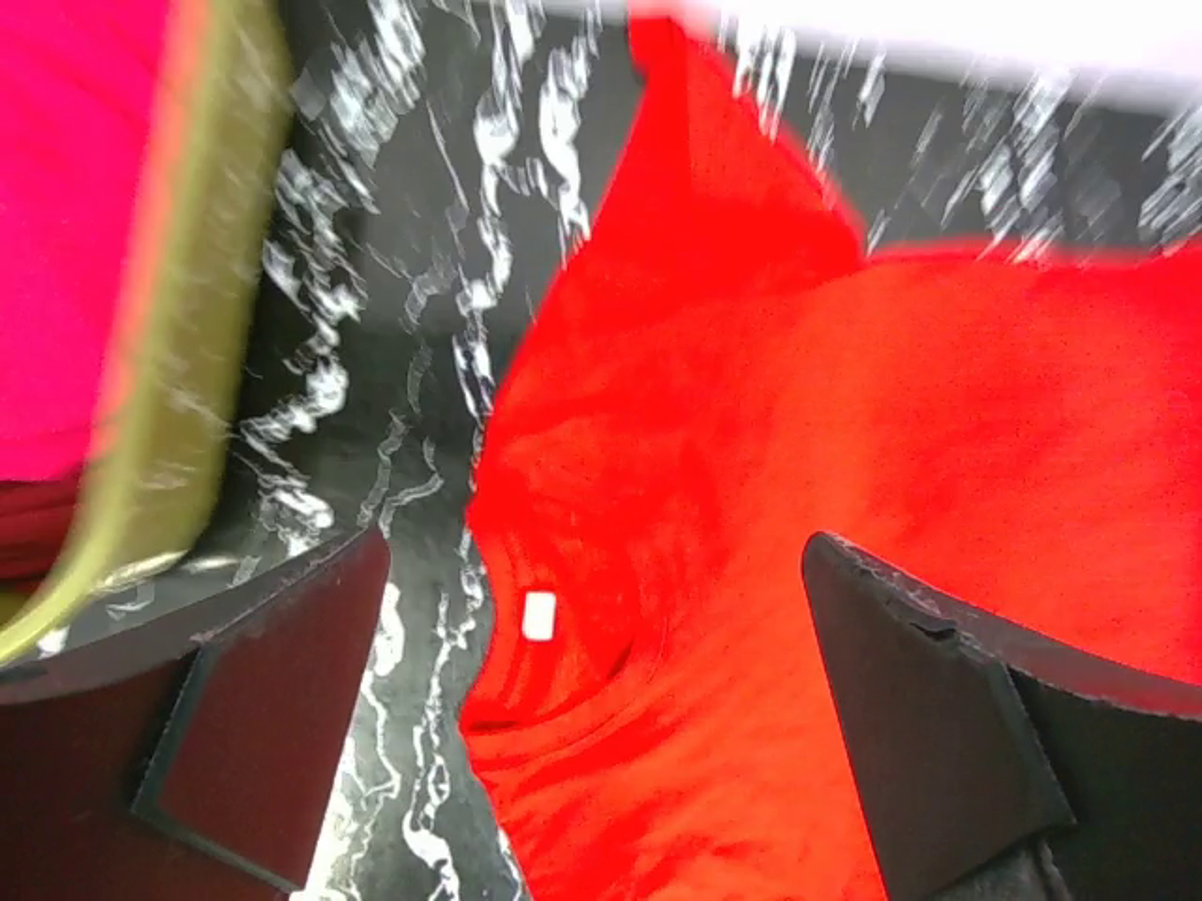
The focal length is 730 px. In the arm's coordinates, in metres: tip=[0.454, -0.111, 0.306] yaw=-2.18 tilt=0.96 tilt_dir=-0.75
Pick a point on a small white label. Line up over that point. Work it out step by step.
Small white label: at (539, 601)
Going straight down, the gripper lands at: (507, 526)
Gap right in the image ≈ 0.020 m
Gap up in the image ≈ -0.045 m
Image right, in the arm's axes = (cos(yaw), sin(yaw)) = (cos(-2.18), sin(-2.18)) = (-0.572, -0.820)
Image up, in the arm's axes = (-sin(yaw), cos(yaw)) = (0.820, -0.572)
Move = gap right × image right + gap up × image up = 0.020 × (-0.572, -0.820) + (-0.045) × (0.820, -0.572) = (-0.048, 0.009) m
Goal = tip + move = (0.454, -0.111) + (-0.048, 0.009) = (0.406, -0.102) m
Distance to move = √((-0.048)² + 0.009²) = 0.049 m
Lined up to begin with (within 0.02 m)? 0.049 ≥ 0.02, so no
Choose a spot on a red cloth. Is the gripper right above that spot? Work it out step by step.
Red cloth: at (733, 385)
Going straight down, the gripper lands at: (507, 526)
Gap right in the image ≈ 0.142 m
Gap up in the image ≈ 0.090 m
Image right, in the arm's axes = (cos(yaw), sin(yaw)) = (cos(-2.18), sin(-2.18)) = (-0.572, -0.820)
Image up, in the arm's axes = (-sin(yaw), cos(yaw)) = (0.820, -0.572)
Move = gap right × image right + gap up × image up = 0.142 × (-0.572, -0.820) + 0.090 × (0.820, -0.572) = (-0.007, -0.168) m
Goal = tip + move = (0.454, -0.111) + (-0.007, -0.168) = (0.447, -0.279) m
Distance to move = √((-0.007)² + (-0.168)²) = 0.168 m
Lined up (within 0.02 m)? 0.168 ≥ 0.02, so no
